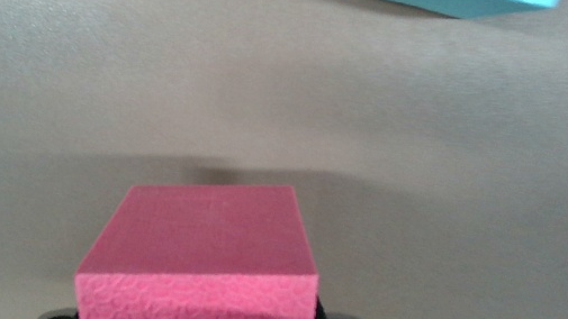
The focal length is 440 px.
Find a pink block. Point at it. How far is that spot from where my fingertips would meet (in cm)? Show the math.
Where the fingertips would meet: at (208, 300), depth ≈ 16.4 cm
Pink block: at (196, 283), depth ≈ 10.8 cm
Forward = object depth − fingertip depth = 10.8 − 16.4 = -5.6 cm
Right of the fingertips ≈ 0.0 cm
Down from the fingertips ≈ -2.6 cm
Total distance = √(forward² + right² + down²) = √((-5.6)² + 0.0² + (-2.6)²) = 6.2 cm
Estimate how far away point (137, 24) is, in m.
0.196
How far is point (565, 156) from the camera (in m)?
0.203
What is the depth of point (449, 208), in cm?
20.9
